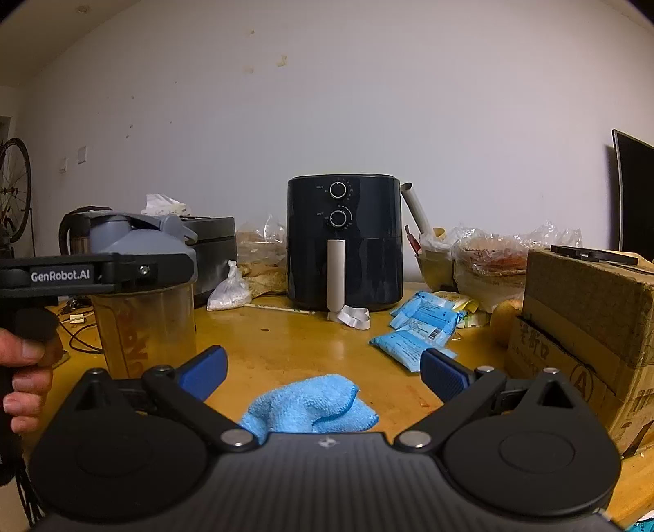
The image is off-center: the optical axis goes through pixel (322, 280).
**so where's the black air fryer relative to the camera? x, y, z please, in centimeters, axes x right, y forward, z up.**
(6.3, 59.8, 13.4)

